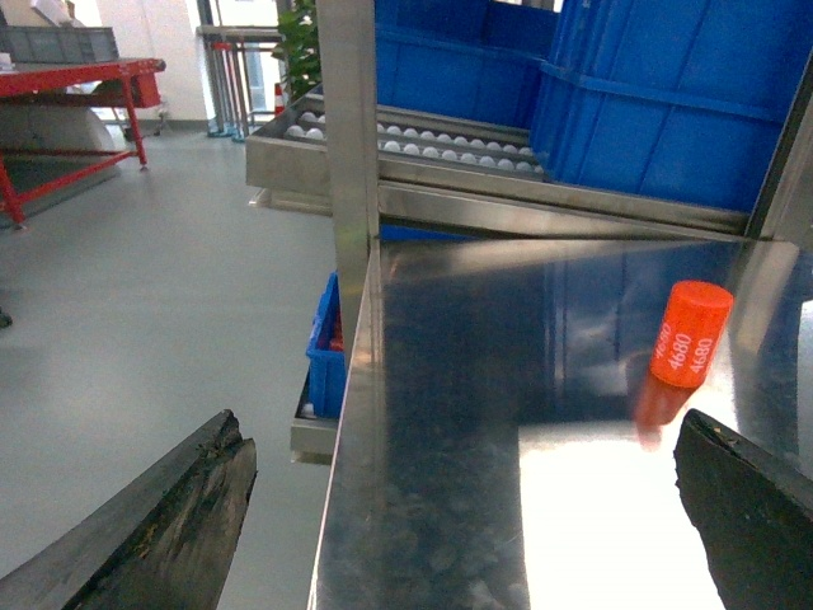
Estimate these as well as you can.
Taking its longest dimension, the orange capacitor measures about 9.1 centimeters.
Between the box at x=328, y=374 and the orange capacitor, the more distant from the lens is the box.
